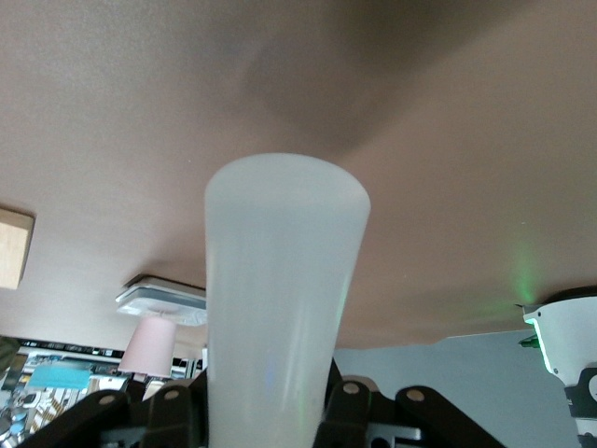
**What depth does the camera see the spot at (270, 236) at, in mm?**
about 114 mm

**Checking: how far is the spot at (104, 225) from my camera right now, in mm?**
about 391 mm

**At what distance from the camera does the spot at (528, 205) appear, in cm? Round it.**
about 29 cm

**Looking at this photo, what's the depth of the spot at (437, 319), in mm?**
about 670 mm

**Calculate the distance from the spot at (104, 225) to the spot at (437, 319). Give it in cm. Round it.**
about 57 cm

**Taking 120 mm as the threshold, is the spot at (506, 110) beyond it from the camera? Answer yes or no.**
yes

